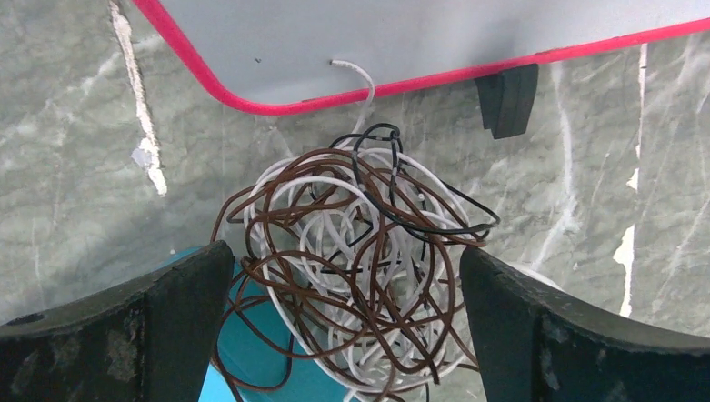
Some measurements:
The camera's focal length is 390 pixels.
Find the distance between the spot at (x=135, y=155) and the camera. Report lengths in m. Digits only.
0.180
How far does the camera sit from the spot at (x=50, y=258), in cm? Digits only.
19.5
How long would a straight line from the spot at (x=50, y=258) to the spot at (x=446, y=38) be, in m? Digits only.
0.210
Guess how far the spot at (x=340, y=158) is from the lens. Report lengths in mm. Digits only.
175
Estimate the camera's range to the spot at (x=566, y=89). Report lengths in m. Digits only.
0.173
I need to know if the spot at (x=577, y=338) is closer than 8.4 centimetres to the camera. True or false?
true
